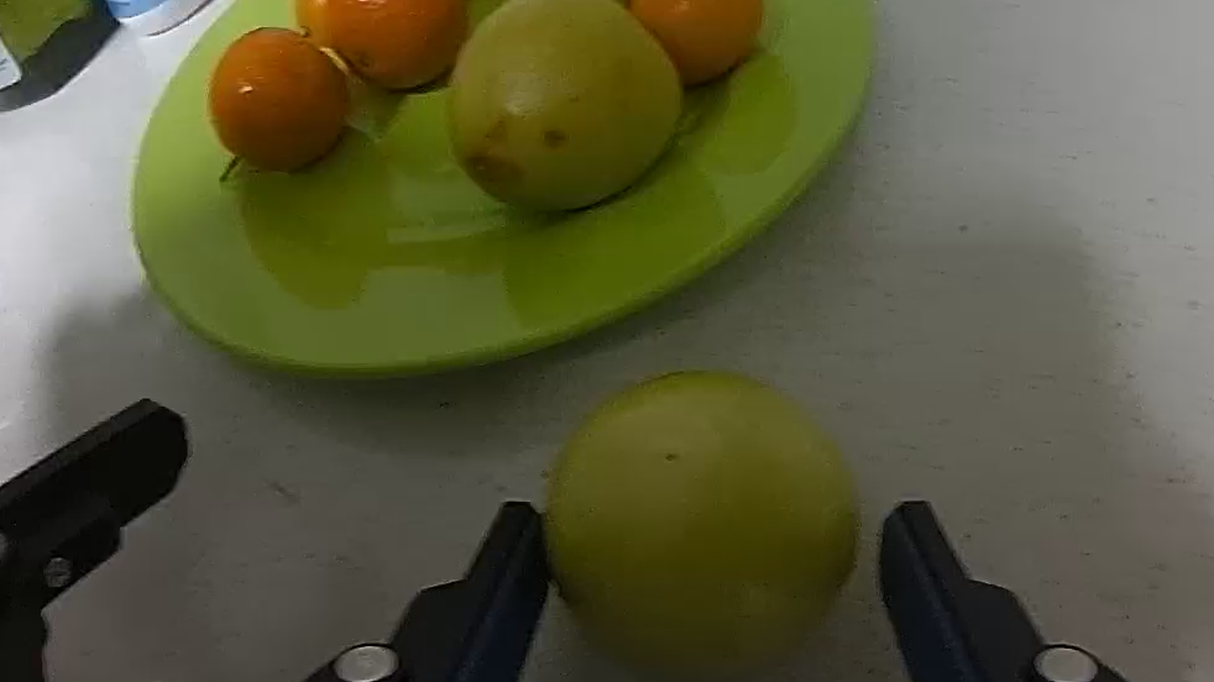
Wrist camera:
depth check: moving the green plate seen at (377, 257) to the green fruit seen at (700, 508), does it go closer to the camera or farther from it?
closer

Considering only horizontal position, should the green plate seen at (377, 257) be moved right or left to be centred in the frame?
right

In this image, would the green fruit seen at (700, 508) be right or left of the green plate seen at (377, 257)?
right

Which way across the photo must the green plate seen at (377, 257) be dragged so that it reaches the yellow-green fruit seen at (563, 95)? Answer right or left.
right

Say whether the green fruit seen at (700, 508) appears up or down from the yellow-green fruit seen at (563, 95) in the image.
down

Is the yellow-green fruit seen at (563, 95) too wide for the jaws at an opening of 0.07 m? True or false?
False

